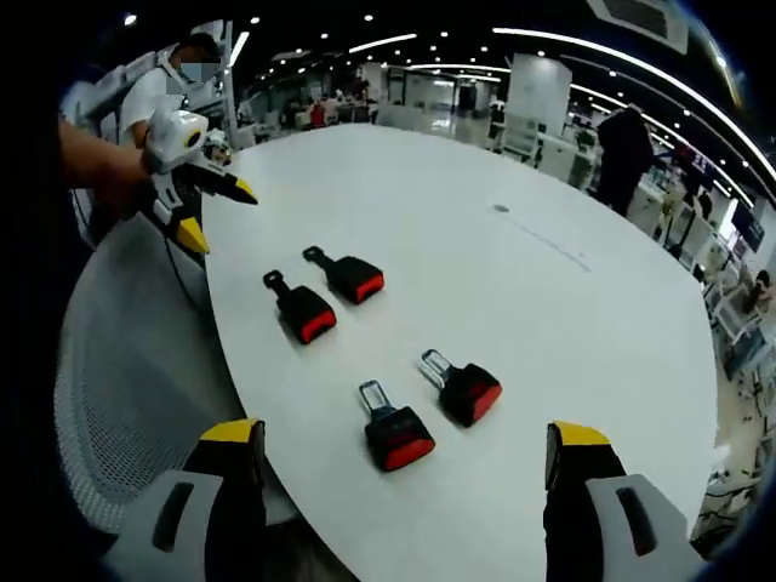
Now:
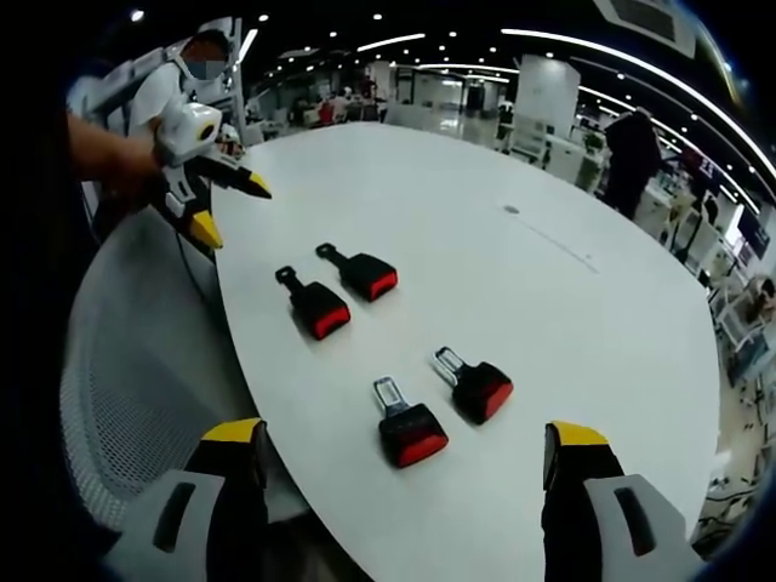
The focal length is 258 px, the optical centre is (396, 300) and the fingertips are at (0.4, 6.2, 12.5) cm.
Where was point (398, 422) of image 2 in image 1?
[384, 426]
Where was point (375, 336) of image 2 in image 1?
[361, 339]
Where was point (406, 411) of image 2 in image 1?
[392, 414]
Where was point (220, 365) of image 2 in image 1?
[209, 369]
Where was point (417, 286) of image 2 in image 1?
[404, 288]
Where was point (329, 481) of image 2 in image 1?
[318, 485]
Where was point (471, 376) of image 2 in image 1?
[458, 378]
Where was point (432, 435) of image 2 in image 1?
[418, 439]
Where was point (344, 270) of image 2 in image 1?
[331, 274]
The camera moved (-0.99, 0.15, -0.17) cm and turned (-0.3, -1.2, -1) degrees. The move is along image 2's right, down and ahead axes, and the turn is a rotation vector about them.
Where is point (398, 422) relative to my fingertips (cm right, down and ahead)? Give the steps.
Match in image 1: (384, 426)
Lens distortion: too large to triangulate
Depth by eye: about 20.3 cm
Right of the camera: about 0.2 cm
Down from the camera: about 10.5 cm
From the fingertips = (right, down, depth) - fingertips = (0.2, 10.5, 20.3) - (0.4, 6.2, 12.5) = (-0.2, 4.3, 7.8) cm
Between the fingers? no
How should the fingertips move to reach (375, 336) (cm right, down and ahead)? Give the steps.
Match in image 1: (361, 339)
Lens distortion: small
With the camera's turn undone = (361, 339) rotated by (0.3, 1.2, 1) degrees = (366, 337)
Disparity in x = 366 - 375 = -9 px, too small to triangulate
Depth by eye: about 29.5 cm
Right of the camera = (x - centre x) * depth / focal length = (375 - 396) * 29.5 / 258 = -2.4 cm
Down from the camera = (y - centre y) * depth / focal length = (336 - 300) * 29.5 / 258 = 4.1 cm
From the fingertips = (right, down, depth) - fingertips = (-2.4, 4.1, 29.5) - (0.4, 6.2, 12.5) = (-2.8, -2.1, 17.0) cm
Between the fingers? no
